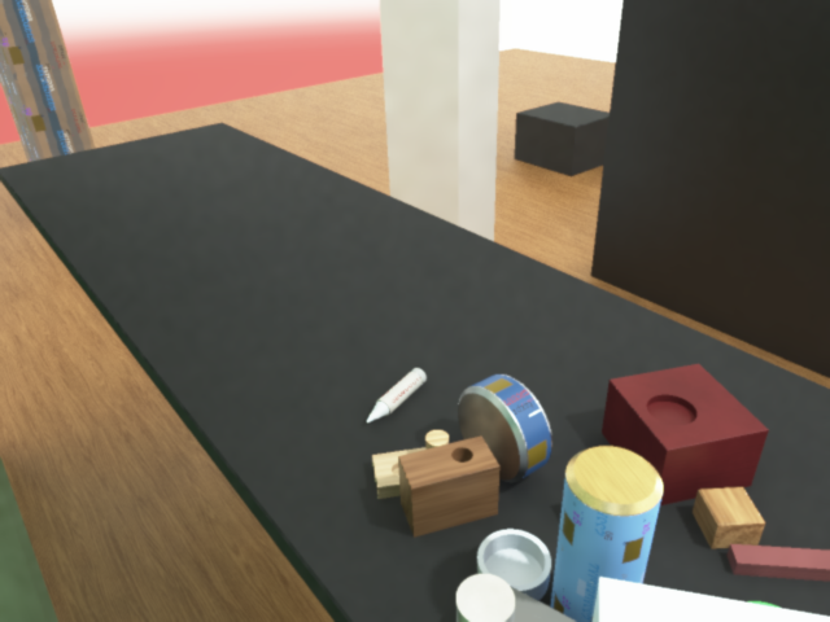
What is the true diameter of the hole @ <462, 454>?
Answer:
Approx. 0.017 m
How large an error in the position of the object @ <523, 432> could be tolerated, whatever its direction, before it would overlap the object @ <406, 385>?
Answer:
Approx. 0.079 m
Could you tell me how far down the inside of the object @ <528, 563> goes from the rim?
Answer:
Approx. 0.016 m
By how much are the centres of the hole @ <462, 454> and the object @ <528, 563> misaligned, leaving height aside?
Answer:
Approx. 0.077 m
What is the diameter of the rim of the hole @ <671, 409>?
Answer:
Approx. 0.039 m
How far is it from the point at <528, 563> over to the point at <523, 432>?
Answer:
Approx. 0.094 m
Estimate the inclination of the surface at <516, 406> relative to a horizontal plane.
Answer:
Approx. 27 degrees
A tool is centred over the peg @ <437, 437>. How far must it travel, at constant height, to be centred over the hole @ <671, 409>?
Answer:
Approx. 0.190 m
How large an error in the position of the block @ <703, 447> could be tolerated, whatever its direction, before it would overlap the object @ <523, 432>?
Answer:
Approx. 0.071 m
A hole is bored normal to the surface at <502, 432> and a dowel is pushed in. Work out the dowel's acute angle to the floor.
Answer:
Approx. 0 degrees
